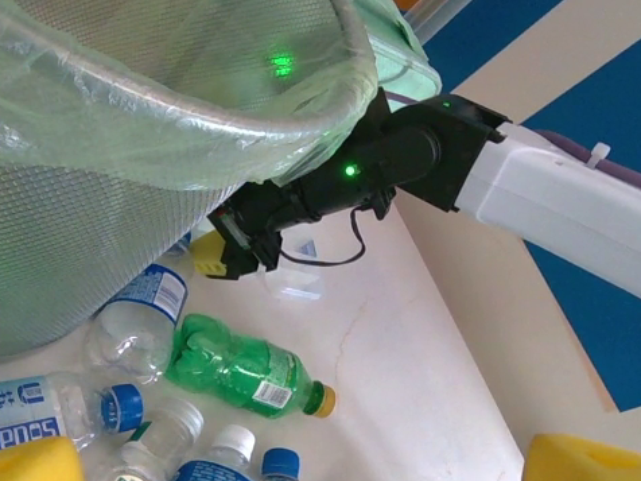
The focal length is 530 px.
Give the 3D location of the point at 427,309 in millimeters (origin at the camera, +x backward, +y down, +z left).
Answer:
(-763, 99, -152)

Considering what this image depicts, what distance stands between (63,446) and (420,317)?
685mm

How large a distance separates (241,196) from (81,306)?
14.8 cm

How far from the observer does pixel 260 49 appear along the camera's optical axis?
33.9 centimetres

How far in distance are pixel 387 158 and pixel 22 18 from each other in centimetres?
24.2

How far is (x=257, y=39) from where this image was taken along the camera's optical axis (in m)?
0.339

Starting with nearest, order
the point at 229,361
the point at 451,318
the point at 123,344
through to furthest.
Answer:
the point at 123,344 < the point at 229,361 < the point at 451,318

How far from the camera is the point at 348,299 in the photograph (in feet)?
2.123

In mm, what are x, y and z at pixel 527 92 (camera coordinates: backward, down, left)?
(-790, -214, -298)

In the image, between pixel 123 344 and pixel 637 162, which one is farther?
pixel 637 162

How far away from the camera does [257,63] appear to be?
340 mm

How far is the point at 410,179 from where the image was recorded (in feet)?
1.121

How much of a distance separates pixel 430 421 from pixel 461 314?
256 mm

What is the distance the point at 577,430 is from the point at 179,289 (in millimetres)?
622

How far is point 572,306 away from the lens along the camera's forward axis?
0.750 m

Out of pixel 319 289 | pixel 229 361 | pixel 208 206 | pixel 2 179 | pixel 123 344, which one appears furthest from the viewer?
pixel 319 289

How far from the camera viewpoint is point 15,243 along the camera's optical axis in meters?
0.215

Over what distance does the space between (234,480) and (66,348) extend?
0.158 meters

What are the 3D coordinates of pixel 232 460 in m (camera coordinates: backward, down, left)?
(-0.375, 0.160, 0.064)

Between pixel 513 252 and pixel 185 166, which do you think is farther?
pixel 513 252

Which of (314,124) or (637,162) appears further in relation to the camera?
(637,162)

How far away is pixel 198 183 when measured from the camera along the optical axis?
8.17 inches

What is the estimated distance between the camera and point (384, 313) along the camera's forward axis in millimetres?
684
